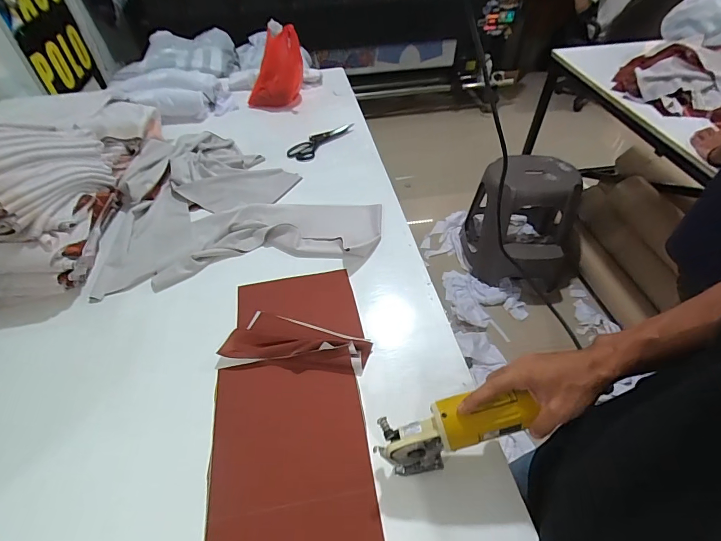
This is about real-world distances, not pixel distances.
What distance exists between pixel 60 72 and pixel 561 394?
2.684 meters

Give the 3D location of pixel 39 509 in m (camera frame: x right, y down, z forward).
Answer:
(-0.431, 0.321, 0.511)

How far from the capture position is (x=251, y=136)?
1.326m

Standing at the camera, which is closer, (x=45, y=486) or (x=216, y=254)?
(x=45, y=486)

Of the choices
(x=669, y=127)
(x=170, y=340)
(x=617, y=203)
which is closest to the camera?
(x=170, y=340)

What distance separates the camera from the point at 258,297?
0.711m

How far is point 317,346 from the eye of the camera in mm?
619

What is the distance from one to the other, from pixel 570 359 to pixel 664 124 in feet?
3.907

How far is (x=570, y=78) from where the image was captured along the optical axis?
5.461 ft

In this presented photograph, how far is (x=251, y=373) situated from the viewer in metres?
0.607

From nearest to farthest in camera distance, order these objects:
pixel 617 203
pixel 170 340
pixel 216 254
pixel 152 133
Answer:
pixel 170 340 → pixel 216 254 → pixel 152 133 → pixel 617 203

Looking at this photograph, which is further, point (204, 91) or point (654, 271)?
point (654, 271)

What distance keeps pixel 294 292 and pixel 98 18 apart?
2477mm

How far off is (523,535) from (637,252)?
165.8 cm

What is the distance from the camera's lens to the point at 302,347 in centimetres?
62.2

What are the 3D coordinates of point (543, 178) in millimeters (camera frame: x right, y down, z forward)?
(780, -392, 1622)

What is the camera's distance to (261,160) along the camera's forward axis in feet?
3.414

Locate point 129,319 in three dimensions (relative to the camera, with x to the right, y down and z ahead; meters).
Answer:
(-0.418, 0.089, 0.687)

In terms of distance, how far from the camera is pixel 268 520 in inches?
18.94

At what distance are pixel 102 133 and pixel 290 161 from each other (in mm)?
446

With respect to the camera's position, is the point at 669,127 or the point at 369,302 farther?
the point at 669,127

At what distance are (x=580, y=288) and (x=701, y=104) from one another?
86.1 centimetres

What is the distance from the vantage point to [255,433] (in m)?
0.554
